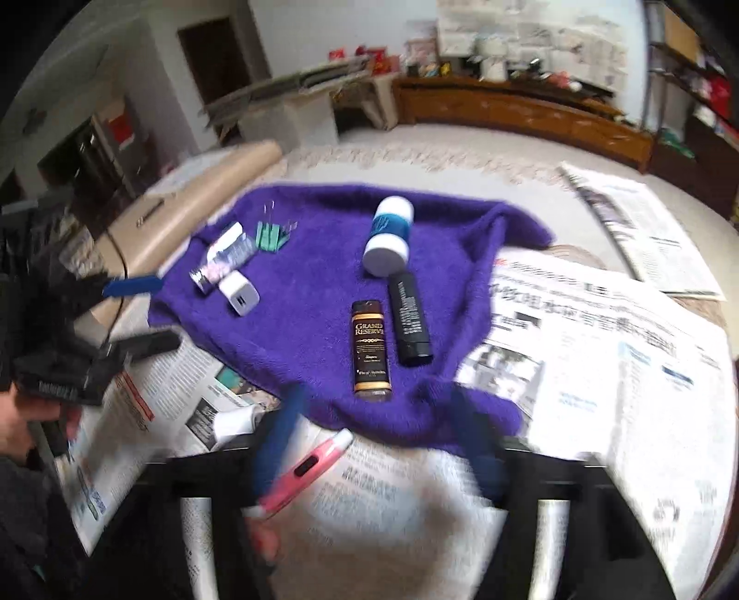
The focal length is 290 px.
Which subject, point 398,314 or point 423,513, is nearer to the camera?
point 423,513

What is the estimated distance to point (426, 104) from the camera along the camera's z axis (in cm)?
154.8

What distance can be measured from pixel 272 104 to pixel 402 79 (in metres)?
1.000

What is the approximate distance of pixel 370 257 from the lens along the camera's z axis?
0.225 m

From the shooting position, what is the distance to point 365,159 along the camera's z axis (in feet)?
1.405

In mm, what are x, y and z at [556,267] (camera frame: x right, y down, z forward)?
(168, -45, 222)

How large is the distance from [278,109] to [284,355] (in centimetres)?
144.8

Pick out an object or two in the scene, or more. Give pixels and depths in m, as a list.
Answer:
- brown bottle (371,351): 0.186 m
- charger (239,293): 0.234 m
- tube (222,263): 0.269 m

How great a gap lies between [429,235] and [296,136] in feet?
4.651

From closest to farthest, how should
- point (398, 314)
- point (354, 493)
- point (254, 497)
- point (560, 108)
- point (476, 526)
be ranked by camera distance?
point (254, 497) → point (476, 526) → point (354, 493) → point (398, 314) → point (560, 108)

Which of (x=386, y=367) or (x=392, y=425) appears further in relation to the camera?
(x=386, y=367)

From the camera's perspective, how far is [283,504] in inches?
5.55

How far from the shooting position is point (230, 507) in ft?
0.171

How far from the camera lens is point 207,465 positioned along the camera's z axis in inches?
2.57

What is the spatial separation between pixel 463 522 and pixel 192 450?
0.665ft

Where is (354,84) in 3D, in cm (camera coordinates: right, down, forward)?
(-15.0, -165.2, 154.2)

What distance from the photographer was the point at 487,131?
4.960ft

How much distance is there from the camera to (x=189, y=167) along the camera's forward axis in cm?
56.3
